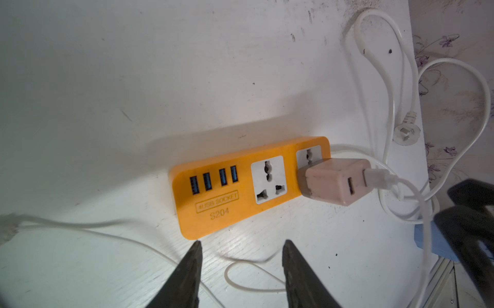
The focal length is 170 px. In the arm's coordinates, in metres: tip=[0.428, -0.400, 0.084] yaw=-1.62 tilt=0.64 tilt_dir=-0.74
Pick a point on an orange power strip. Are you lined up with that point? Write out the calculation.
Orange power strip: at (225, 187)
Going straight down, the gripper lands at: (221, 222)
Error right in the picture: about 0.004 m
Error up in the picture: about 0.025 m
Picture right, in the arm's axes = (cos(yaw), sin(yaw)) = (cos(-1.62), sin(-1.62)) = (-0.049, -0.999)
Picture up, in the arm's axes = (-sin(yaw), cos(yaw)) = (0.999, -0.049)
Move = error right * picture right + error up * picture up = 0.004 * (-0.049, -0.999) + 0.025 * (0.999, -0.049) = (0.025, -0.005) m
Goal = tip + move = (0.428, -0.400) + (0.025, -0.005) = (0.453, -0.405) m
Distance to move = sqrt(0.025^2 + (-0.005)^2) = 0.025 m
Lined up (within 0.02 m)? 0.025 >= 0.02, so no
